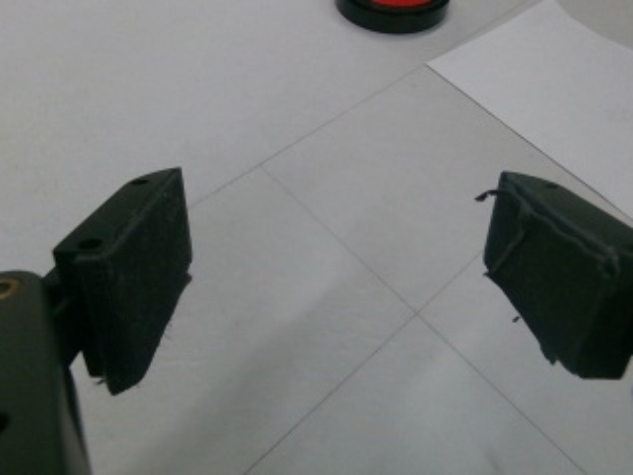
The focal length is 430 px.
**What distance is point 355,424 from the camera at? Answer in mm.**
Approx. 135 mm

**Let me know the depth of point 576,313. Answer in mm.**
Approx. 78 mm

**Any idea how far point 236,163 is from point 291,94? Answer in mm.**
Approx. 52 mm

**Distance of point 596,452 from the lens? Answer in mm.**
Approx. 133 mm

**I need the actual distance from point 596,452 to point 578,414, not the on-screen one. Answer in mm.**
Approx. 11 mm

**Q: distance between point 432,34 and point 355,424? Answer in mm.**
Approx. 216 mm

